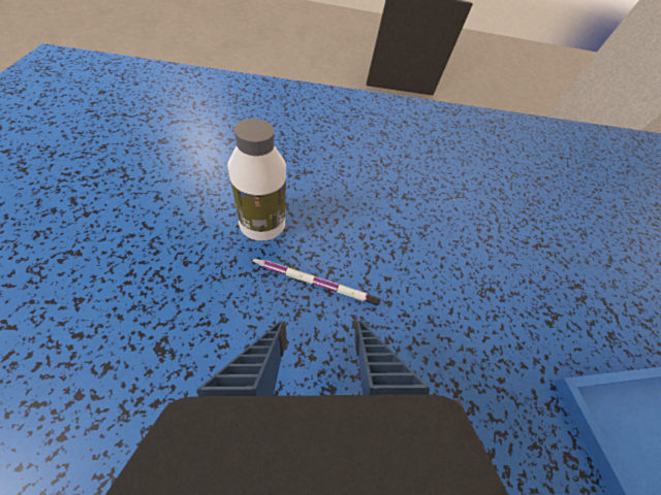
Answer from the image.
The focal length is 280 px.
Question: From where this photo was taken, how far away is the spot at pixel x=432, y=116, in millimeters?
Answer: about 495 millimeters

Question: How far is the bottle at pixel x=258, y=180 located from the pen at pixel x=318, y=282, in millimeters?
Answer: about 107 millimeters

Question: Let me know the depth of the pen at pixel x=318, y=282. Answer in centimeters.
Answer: about 26.9 centimeters

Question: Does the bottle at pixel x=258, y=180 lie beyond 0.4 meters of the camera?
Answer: no

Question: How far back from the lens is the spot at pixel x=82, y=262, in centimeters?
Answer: about 25.5 centimeters

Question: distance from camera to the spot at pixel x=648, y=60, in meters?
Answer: about 0.994 meters

